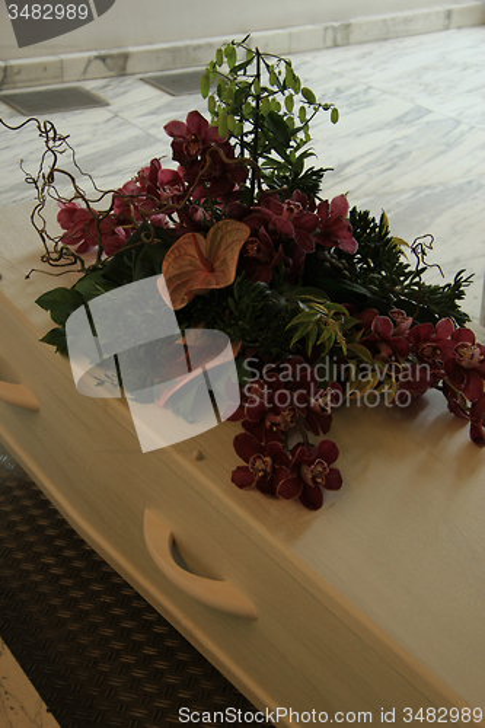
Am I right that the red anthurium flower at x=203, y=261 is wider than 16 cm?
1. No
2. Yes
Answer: 1
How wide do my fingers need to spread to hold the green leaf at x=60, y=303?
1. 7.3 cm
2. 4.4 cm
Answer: 1
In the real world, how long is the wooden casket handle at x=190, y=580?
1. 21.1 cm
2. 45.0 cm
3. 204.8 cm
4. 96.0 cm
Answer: 1
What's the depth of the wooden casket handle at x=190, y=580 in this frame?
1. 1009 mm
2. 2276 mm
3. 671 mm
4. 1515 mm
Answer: 4
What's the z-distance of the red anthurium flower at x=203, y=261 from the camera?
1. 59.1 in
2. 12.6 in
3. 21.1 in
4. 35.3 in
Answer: 1
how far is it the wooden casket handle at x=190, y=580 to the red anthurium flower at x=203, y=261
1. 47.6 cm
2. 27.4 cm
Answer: 1
